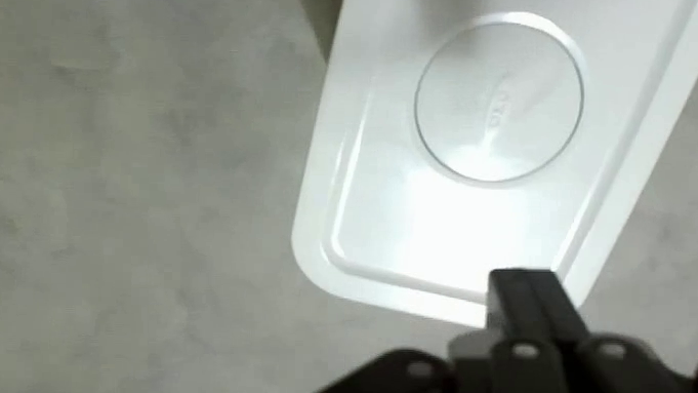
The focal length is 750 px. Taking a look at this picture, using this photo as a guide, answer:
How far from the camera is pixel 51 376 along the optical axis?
0.501 metres

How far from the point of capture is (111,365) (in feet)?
1.619

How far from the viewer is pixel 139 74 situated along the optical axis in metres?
0.402

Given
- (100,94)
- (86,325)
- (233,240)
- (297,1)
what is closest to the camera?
(297,1)

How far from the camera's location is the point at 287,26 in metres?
0.385

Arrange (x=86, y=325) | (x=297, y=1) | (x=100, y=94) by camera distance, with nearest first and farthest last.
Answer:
(x=297, y=1) → (x=100, y=94) → (x=86, y=325)

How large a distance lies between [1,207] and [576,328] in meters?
0.393

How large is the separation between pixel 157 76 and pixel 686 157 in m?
0.287

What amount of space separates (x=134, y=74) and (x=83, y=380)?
21.8cm

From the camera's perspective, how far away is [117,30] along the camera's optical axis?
0.393 m

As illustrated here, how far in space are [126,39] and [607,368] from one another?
33.4 centimetres

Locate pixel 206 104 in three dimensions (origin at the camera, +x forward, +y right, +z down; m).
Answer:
(0.407, -0.075, -0.049)

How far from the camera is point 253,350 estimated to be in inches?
18.94

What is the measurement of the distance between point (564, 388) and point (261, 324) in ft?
1.227

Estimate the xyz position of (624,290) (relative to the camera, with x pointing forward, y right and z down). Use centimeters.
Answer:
(44.4, 16.7, 5.7)

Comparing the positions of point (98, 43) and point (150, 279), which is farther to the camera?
point (150, 279)

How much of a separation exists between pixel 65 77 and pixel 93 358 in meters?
0.188

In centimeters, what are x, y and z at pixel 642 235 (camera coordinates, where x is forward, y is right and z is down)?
(42.7, 17.1, 2.3)

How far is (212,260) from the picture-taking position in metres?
0.452

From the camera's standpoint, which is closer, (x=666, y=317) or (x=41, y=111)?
(x=41, y=111)

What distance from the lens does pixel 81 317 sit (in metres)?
0.478

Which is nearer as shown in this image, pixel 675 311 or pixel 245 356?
pixel 675 311

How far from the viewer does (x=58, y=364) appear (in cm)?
49.6
